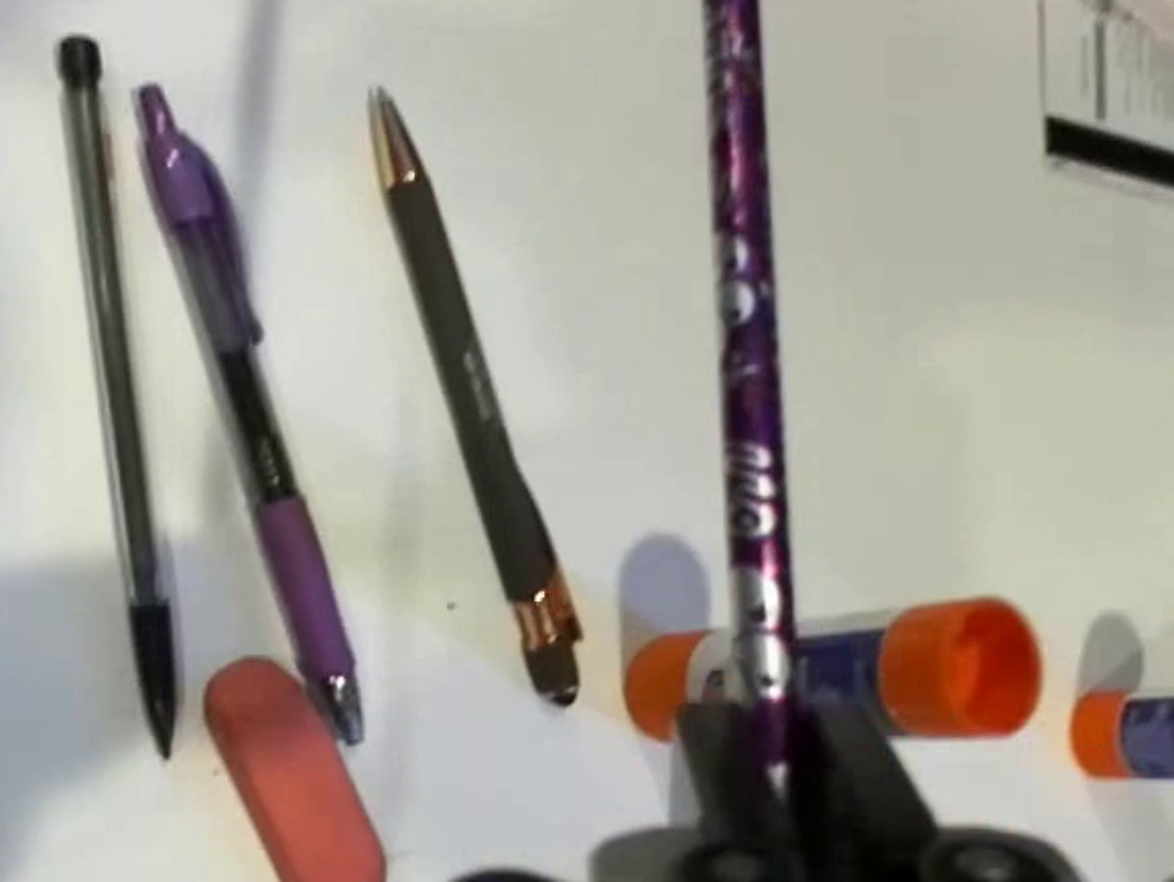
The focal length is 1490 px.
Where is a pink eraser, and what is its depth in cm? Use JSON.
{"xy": [293, 791], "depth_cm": 30.8}
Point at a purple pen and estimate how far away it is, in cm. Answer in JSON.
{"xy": [240, 393], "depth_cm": 31.5}
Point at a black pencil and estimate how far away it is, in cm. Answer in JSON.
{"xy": [110, 356], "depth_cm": 30.3}
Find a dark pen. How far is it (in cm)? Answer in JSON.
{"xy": [476, 393], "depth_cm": 34.3}
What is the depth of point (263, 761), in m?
0.307
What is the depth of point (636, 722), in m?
0.365
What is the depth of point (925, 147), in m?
0.434
